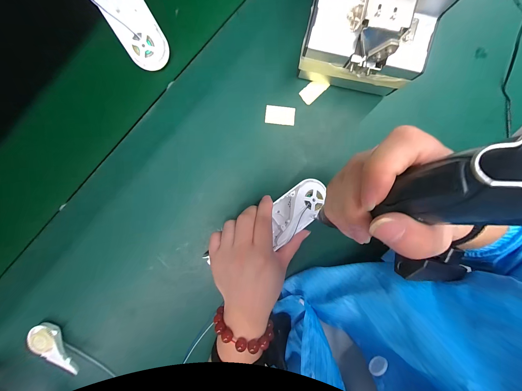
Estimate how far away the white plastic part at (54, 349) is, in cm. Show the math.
Opposite edges: (26, 339), (78, 369)
Physical size ≈ 9.5 cm
Size in pixels = √((78 - 26)² + (369 - 339)²) = 60 px
Focal length ≈ 230 px
Depth = focal length × physical size / size in pixels = 230 × 9.5 / 60 = 36.4 cm
